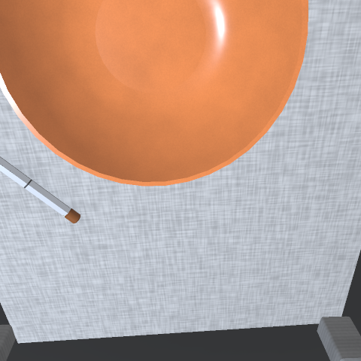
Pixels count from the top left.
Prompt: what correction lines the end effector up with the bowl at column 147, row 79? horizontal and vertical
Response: Move the gripper 0.5 in to the left and 1.7 in up.

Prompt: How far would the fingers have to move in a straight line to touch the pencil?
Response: Around 7.3 in to the pencil.

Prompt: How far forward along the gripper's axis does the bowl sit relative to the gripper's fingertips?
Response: About 6.1 in, forward only.

